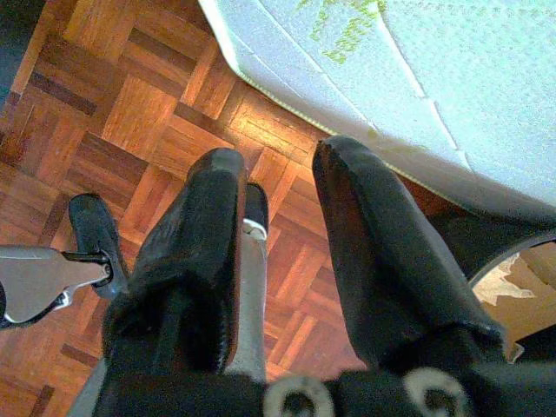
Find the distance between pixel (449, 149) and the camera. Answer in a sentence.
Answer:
In camera coordinates, pixel (449, 149) has a depth of 40.1 cm.
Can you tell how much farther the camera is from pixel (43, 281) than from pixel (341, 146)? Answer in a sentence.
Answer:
The depth of pixel (43, 281) minus the depth of pixel (341, 146) comes out to 33.8 cm.
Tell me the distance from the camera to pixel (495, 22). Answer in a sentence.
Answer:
From where the picture was taken, pixel (495, 22) is about 17.7 cm away.
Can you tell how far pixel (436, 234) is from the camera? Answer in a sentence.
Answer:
Pixel (436, 234) lies at roughly 6.7 cm from the camera.
